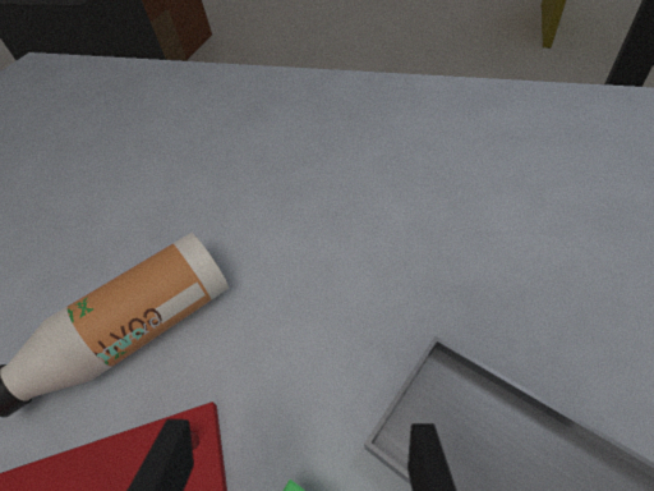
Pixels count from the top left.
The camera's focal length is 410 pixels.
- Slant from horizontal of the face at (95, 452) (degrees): 0
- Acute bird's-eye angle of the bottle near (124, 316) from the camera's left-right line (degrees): 39
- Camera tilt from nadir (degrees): 40
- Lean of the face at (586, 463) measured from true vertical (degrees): 90
